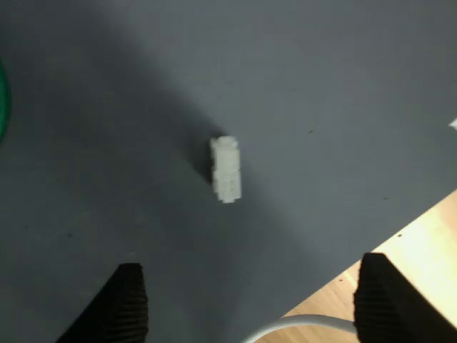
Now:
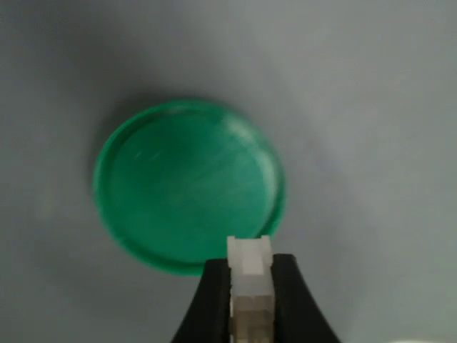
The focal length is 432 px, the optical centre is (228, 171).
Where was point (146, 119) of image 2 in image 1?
out of view
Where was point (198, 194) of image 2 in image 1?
out of view
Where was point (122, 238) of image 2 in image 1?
out of view
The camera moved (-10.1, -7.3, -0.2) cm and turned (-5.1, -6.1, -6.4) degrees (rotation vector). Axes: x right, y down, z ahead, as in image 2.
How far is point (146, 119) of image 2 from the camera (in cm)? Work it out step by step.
Match in image 1: out of view, so can't triangulate
Estimated depth ≈ 19.1 cm
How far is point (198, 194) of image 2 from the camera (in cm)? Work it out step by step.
Match in image 1: out of view, so can't triangulate
Estimated depth ≈ 20.4 cm
